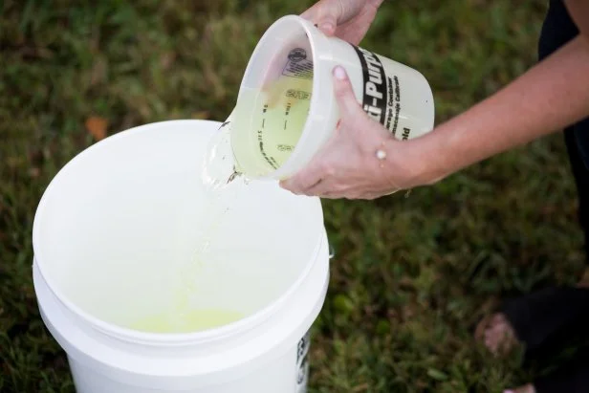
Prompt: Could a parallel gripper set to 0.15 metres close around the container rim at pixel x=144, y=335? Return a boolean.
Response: false

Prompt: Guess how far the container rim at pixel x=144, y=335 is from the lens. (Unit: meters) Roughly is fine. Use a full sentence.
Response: The container rim at pixel x=144, y=335 sits 1.2 metres from the camera.

